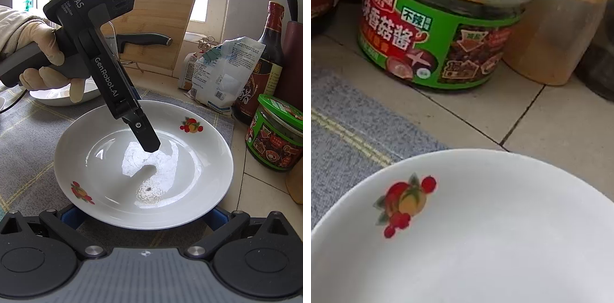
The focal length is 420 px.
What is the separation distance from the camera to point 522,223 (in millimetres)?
184

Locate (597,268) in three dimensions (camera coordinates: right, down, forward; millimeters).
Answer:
(63, 51, 182)

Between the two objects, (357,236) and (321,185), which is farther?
(321,185)

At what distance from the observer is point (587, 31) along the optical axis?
271 mm

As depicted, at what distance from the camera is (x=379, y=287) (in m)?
0.149

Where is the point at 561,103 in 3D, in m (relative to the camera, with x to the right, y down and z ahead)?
(0.070, -0.035, 0.292)

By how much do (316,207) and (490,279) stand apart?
8.3cm

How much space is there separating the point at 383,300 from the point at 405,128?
10.1 centimetres

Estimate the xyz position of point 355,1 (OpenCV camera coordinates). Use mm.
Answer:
(-73, -110, 285)

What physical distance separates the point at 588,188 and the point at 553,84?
0.130 metres

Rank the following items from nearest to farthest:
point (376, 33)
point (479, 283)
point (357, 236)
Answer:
1. point (357, 236)
2. point (479, 283)
3. point (376, 33)

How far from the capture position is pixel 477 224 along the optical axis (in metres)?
0.178

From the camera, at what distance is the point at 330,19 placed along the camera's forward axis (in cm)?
25.5

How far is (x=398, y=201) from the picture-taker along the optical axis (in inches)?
6.24

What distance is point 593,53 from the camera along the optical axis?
30.4 centimetres

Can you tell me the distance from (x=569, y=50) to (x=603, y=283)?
6.43 inches

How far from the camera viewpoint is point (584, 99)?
0.307 meters

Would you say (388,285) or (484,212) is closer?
(388,285)

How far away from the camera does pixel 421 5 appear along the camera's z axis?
0.681ft

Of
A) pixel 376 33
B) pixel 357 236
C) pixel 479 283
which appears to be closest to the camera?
pixel 357 236

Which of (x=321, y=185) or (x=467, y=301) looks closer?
(x=467, y=301)

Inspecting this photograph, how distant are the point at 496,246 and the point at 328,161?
0.088 m

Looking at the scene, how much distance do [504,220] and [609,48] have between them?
181 millimetres
